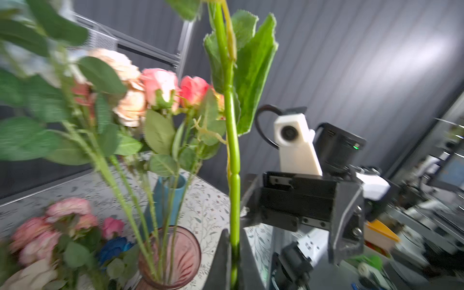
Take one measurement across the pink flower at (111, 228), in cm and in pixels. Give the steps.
Real size ≈ 4.6 cm
Edge pixels: (103, 226), (121, 231)
Size in pixels = sqrt((121 - 103)^2 + (231 - 226)^2) = 19 px
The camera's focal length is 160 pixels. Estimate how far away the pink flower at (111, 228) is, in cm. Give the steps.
Depth = focal length * real size / size in pixels = 160 * 4.6 / 19 = 38.7 cm
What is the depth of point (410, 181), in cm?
56.6
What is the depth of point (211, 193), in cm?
77.1
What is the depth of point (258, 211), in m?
0.22
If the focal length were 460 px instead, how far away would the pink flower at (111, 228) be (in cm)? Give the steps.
Depth = focal length * real size / size in pixels = 460 * 4.6 / 19 = 111.4 cm
